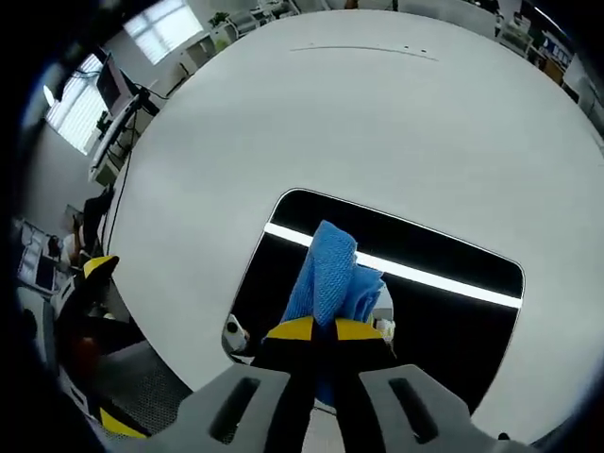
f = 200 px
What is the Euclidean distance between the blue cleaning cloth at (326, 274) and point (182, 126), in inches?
Roughly 16.3 inches.
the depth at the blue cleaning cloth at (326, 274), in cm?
Roughly 10.7 centimetres.
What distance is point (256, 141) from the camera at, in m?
Roughly 0.222 metres.
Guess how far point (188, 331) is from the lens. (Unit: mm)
Roughly 163 millimetres.
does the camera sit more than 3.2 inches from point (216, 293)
Yes.
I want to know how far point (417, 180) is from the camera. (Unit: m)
Roughly 0.160 metres.
